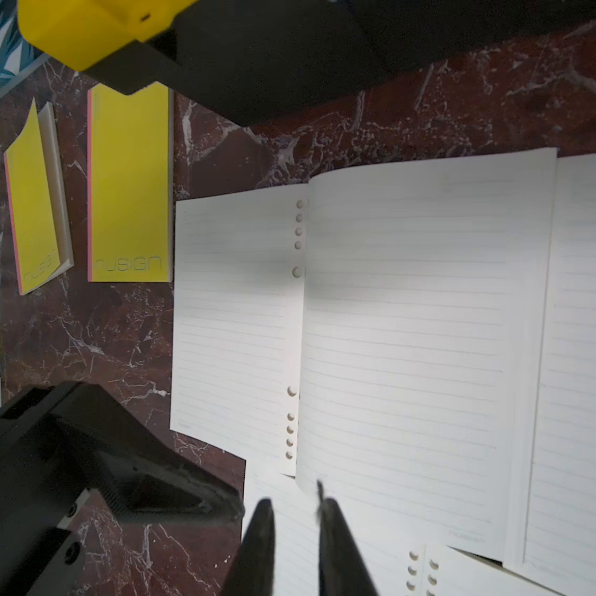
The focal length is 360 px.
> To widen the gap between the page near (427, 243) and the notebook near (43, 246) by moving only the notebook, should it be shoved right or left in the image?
Left
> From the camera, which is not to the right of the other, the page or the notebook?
The notebook
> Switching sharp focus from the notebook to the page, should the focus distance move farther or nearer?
Nearer
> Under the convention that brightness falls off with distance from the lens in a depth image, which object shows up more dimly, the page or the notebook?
The notebook
